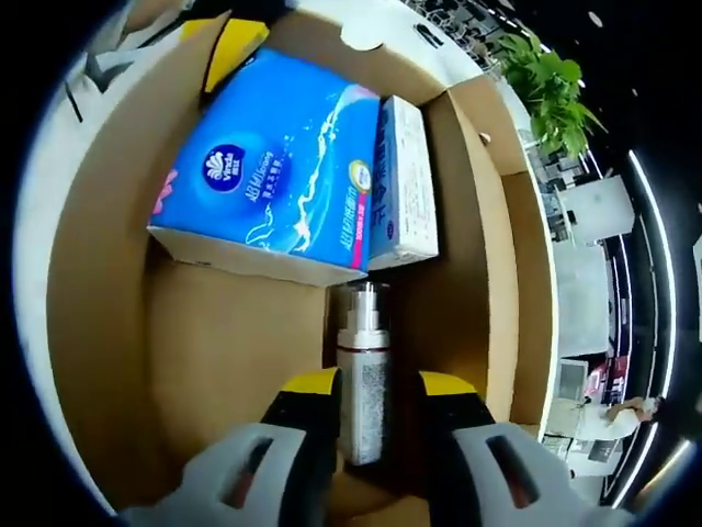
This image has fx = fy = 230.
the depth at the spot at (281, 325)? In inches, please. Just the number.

5.0

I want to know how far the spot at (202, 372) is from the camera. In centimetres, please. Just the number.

9.2

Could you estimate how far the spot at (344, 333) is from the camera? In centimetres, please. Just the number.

13.0

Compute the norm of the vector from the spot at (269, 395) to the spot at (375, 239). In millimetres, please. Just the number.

110

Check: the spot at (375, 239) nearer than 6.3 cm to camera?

no

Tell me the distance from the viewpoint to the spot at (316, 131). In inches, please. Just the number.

3.7

